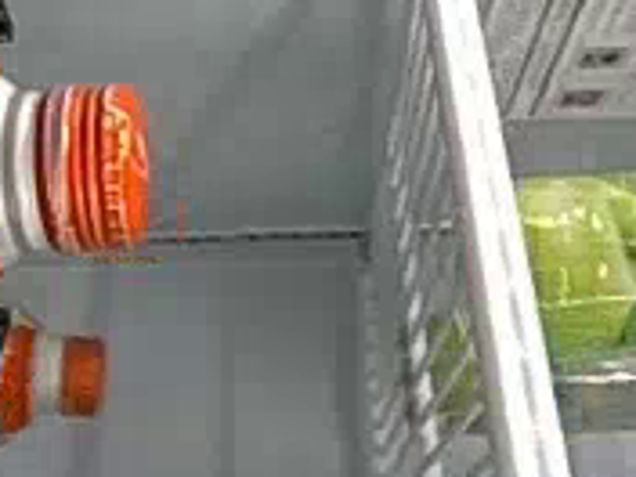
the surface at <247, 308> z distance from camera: 56.0 centimeters
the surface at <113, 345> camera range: 55.0 centimeters
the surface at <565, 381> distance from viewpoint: 36.5 centimeters
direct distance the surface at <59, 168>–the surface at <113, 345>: 41.7 centimeters
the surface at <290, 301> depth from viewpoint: 56.3 centimeters
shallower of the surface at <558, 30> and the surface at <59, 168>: The surface at <59, 168>
